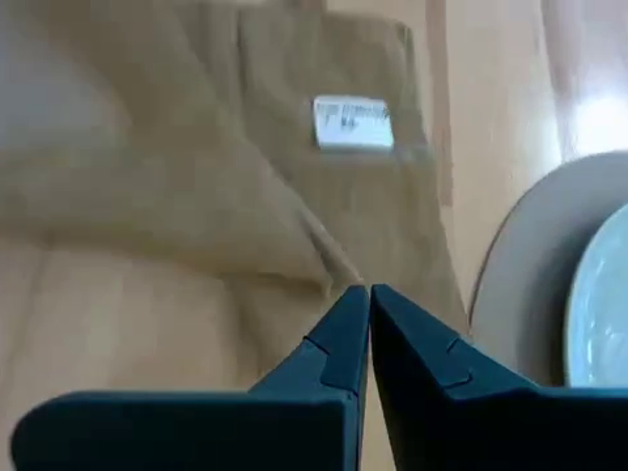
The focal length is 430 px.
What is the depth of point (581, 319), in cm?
26.5
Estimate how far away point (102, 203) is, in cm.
21.8
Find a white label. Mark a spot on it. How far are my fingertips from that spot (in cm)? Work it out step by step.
Where the fingertips would meet: at (382, 308), depth ≈ 10.9 cm
White label: at (352, 124), depth ≈ 27.2 cm
Ahead = object depth − fingertip depth = 27.2 − 10.9 = 16.3 cm
Right of the fingertips ≈ -0.3 cm
Down from the fingertips ≈ -8.9 cm
Total distance = √(ahead² + right² + down²) = √(16.3² + (-0.3)² + (-8.9)²) = 18.6 cm
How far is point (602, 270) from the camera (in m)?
0.283
